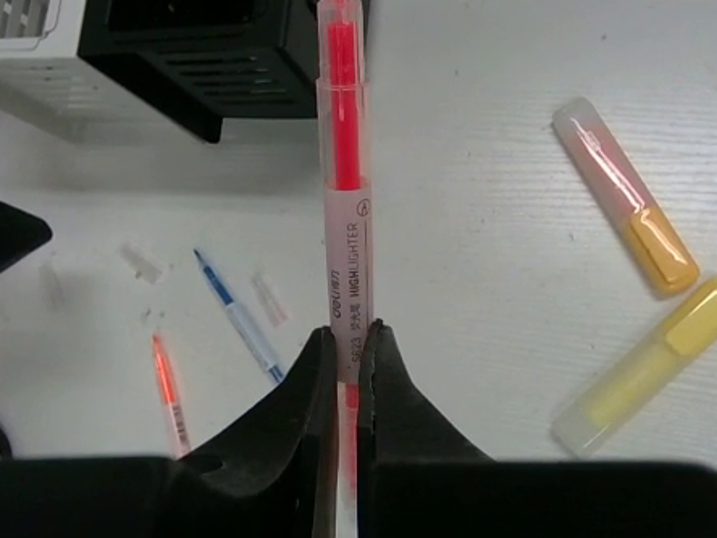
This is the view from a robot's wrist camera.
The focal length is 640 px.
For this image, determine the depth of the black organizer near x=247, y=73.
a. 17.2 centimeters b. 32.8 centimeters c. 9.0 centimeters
b
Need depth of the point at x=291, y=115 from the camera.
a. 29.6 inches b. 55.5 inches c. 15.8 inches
c
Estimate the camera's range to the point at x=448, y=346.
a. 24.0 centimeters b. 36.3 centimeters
b
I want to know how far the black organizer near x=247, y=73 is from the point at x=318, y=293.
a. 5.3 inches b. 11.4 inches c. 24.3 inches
a
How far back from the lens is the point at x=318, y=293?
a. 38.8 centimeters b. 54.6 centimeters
a
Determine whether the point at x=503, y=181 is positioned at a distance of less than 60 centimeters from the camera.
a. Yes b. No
a
